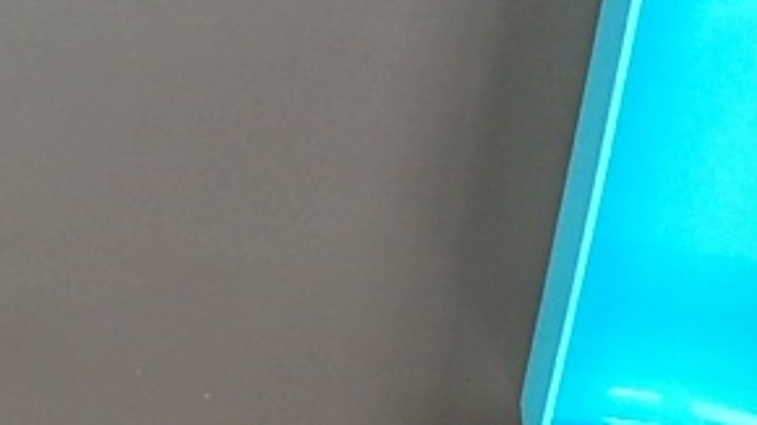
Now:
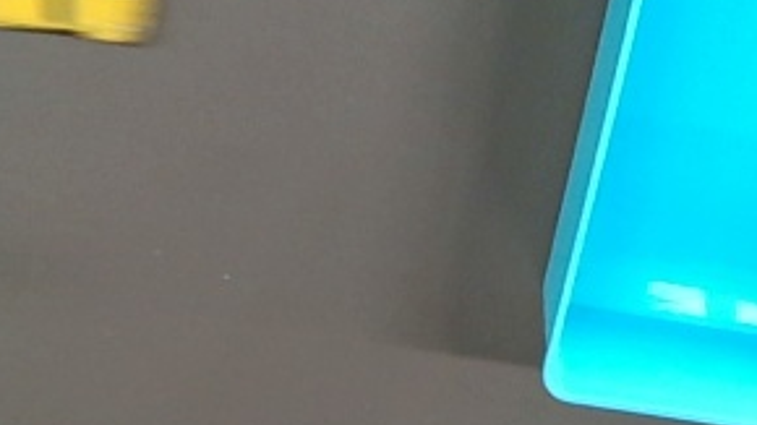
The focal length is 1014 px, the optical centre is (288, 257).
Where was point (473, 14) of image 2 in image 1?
[449, 140]
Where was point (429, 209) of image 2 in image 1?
[408, 327]
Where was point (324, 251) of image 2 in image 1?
[305, 369]
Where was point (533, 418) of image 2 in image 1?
out of view
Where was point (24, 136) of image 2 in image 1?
[7, 258]
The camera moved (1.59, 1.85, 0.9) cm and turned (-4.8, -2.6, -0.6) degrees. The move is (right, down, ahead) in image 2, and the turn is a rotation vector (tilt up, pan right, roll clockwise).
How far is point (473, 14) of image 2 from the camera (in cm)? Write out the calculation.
Same point in image 1: (449, 140)
Lens distortion: small
Corrected for the turn = (449, 140) rotated by (4.8, 2.6, 0.6) degrees = (501, 53)
Disparity in y = 53 - 14 = 39 px
Pixels from centre = 53 - 257 = -204 px
Depth = (focal length * move down - pixels from centre * move ahead) / disparity = (1014 * 1.85 - (-204) * 0.9) / 39 = (1875.9 - (-183.6)) / 39 = 2059.5 / 39 = 52.8 cm
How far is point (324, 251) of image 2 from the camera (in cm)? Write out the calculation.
Same point in image 1: (305, 369)
Lens distortion: small
Corrected for the turn = (305, 369) rotated by (4.8, 2.6, 0.6) degrees = (350, 284)
Disparity in y = 284 - 251 = 33 px
Pixels from centre = 284 - 257 = 27 px
Depth = (focal length * move down - pixels from centre * move ahead) / disparity = (1014 * 1.85 - 27 * 0.9) / 33 = (1875.9 - 24.3) / 33 = 1851.6 / 33 = 56.1 cm
